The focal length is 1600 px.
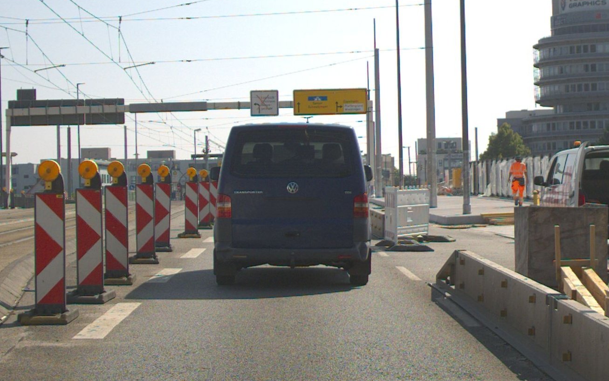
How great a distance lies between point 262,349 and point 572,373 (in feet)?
9.66

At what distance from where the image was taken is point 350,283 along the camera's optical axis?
64.9ft

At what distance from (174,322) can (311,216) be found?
353 centimetres

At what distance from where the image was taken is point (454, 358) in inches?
477

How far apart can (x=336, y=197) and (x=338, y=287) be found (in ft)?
4.72

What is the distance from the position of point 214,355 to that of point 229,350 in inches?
16.3

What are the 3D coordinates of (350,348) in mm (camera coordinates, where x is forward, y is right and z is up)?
(12770, 364, -1254)

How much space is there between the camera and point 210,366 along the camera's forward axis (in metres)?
11.8

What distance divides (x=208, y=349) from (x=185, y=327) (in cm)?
165

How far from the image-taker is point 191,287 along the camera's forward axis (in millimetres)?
19192

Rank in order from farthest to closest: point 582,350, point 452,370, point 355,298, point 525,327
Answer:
point 355,298
point 525,327
point 452,370
point 582,350

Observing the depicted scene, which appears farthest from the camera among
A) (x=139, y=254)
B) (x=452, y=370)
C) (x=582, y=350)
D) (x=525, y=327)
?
(x=139, y=254)

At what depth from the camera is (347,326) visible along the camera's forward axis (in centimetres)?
1446

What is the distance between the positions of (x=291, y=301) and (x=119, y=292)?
1.83 metres

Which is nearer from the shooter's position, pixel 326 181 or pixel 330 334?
pixel 330 334

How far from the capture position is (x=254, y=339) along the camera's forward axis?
1358 centimetres

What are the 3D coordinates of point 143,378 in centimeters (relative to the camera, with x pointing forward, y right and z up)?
(1116, -112, -130)

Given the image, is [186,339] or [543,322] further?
[186,339]

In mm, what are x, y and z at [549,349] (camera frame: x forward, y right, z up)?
(11857, 1825, -1176)

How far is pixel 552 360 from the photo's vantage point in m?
11.6

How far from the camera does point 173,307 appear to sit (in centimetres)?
1639

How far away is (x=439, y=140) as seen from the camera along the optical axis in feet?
193

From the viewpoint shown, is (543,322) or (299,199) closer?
(543,322)
